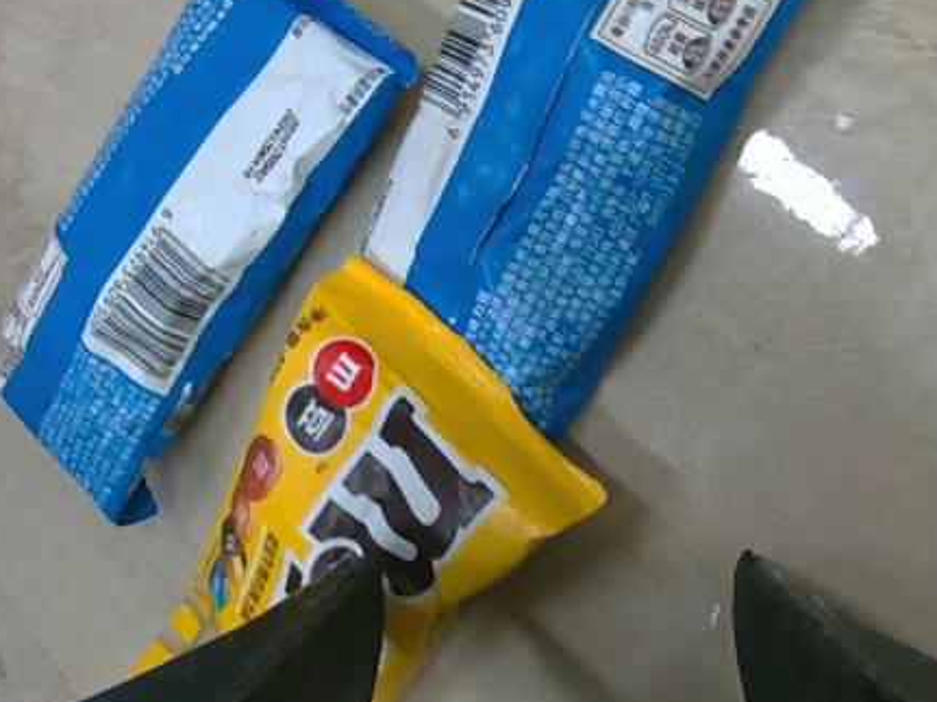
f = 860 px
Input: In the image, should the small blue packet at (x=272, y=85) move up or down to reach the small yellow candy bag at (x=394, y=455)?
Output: down
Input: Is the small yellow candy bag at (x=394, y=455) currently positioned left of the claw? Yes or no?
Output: yes
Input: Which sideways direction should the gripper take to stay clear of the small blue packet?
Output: right
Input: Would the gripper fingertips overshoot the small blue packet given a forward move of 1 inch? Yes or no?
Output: no
